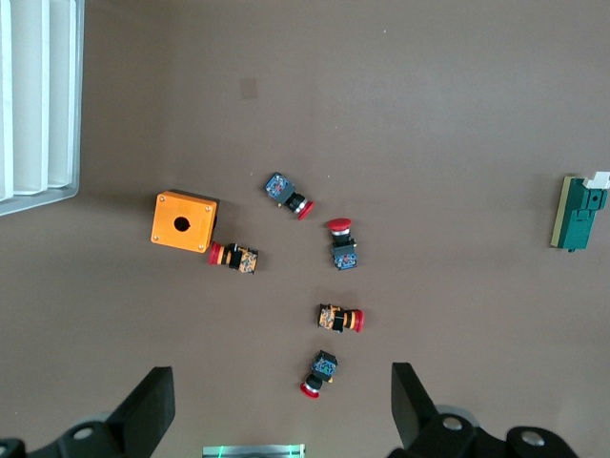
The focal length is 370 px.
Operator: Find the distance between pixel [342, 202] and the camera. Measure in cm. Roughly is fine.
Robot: 59
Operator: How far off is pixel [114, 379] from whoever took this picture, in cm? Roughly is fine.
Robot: 64
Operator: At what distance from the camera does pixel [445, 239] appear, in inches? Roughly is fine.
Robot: 24
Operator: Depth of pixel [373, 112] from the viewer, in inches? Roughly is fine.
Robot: 22
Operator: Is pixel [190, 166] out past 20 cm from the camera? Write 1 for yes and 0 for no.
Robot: 1
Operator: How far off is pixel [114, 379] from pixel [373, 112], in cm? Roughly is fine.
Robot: 62
